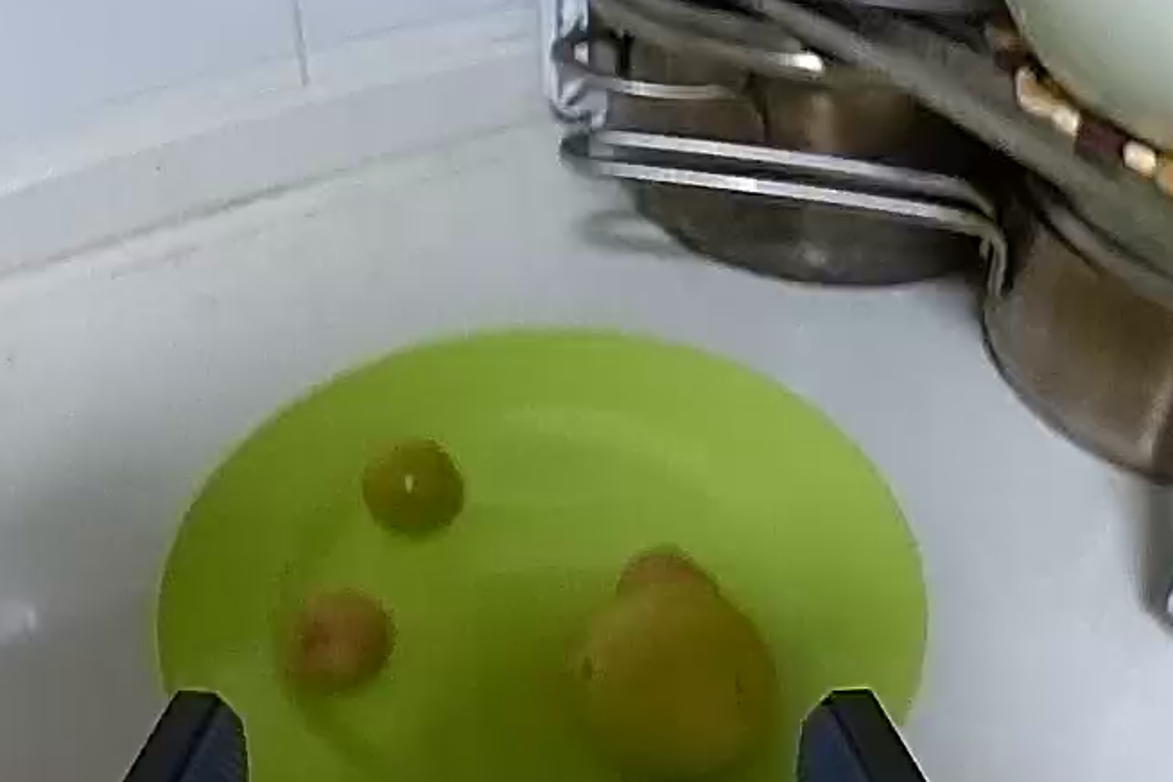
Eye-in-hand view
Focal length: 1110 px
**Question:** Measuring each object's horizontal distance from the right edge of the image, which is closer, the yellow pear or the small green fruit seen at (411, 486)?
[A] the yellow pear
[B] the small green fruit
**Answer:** A

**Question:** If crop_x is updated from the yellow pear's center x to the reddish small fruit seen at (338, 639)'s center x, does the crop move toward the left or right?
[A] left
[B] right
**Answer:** A

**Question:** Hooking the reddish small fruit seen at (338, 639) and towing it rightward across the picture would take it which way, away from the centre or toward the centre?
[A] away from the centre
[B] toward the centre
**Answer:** B

